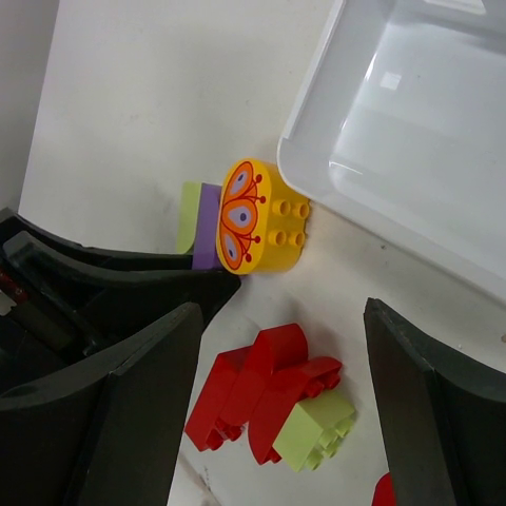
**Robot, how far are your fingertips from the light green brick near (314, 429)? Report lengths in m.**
0.083 metres

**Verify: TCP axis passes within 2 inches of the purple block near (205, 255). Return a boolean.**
false

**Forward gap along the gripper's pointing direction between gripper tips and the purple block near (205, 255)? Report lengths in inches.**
3.1 inches

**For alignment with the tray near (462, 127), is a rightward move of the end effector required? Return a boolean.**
true

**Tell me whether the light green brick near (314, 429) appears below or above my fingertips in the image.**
below

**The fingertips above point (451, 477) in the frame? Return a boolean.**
true

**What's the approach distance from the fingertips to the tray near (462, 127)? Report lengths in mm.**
82 millimetres

